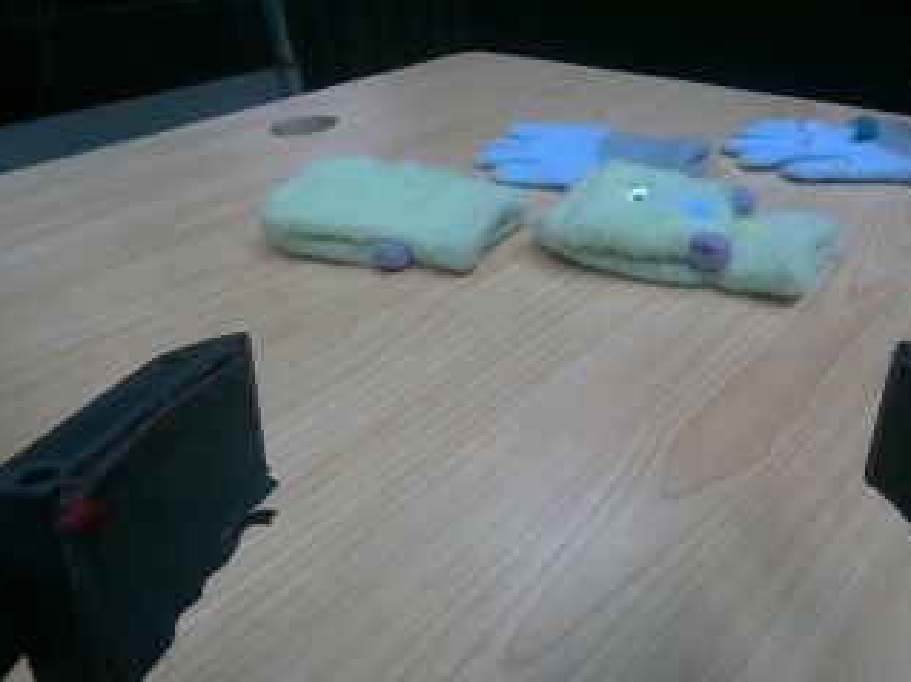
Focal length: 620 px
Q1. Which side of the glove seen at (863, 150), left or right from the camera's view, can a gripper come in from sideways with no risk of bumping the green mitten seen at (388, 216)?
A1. Right

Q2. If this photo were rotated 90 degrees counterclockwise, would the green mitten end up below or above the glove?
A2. Below

